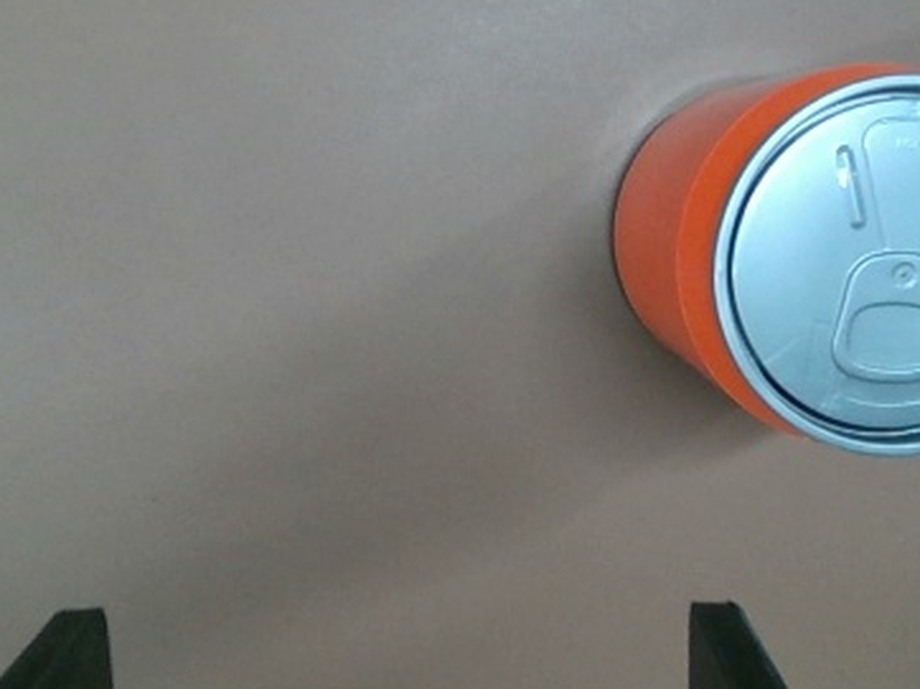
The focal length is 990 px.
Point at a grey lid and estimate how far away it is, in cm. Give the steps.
Location: (903, 232)
Edge pixels: (900, 77), (900, 453)
Span in the image = 453 - 77 = 376 px
Physical span: about 16.5 cm
Depth = focal length * physical span / span in the image = 990 * 16.5 / 376 = 43.4 cm
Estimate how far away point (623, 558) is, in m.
0.649
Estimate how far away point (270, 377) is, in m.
0.630
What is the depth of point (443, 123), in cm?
61.1
